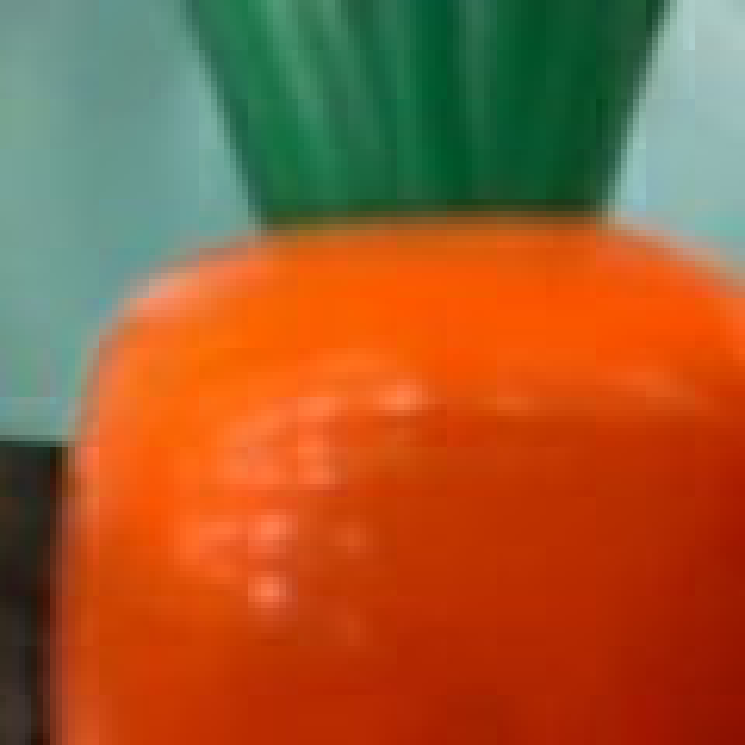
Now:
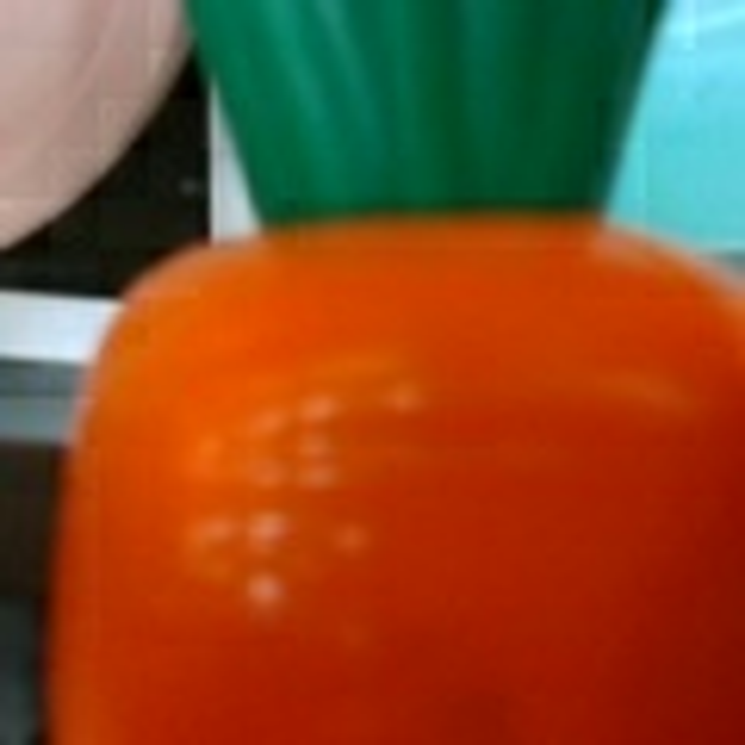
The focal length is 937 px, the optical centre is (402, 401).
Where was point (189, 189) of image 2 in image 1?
out of view
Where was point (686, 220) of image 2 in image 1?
out of view
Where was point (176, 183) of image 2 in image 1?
out of view
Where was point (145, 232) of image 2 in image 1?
out of view
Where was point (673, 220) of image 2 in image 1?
out of view
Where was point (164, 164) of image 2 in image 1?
out of view
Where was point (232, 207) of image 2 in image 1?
out of view
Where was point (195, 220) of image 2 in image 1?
out of view
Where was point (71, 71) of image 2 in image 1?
out of view
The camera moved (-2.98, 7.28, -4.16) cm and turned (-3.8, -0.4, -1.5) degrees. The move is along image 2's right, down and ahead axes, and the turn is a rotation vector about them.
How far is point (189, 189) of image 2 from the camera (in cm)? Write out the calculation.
In image 1: out of view, so can't triangulate
Estimated depth: about 17.6 cm
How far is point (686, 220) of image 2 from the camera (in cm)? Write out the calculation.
In image 1: out of view, so can't triangulate
Estimated depth: about 16.6 cm
